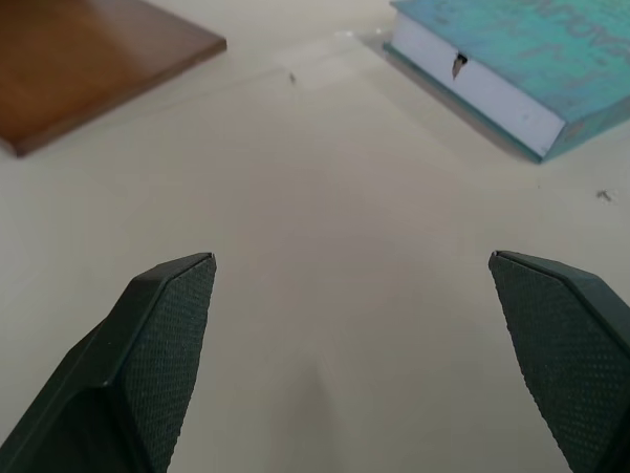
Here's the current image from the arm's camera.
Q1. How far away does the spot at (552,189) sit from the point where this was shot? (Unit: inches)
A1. about 9.2 in

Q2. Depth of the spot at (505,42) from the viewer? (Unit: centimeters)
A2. about 27.9 cm

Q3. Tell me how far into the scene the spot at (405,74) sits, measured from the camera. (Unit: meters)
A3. about 0.303 m

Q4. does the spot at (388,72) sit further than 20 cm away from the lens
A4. yes

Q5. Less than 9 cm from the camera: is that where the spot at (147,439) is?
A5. yes

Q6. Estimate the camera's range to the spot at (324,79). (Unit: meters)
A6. about 0.289 m

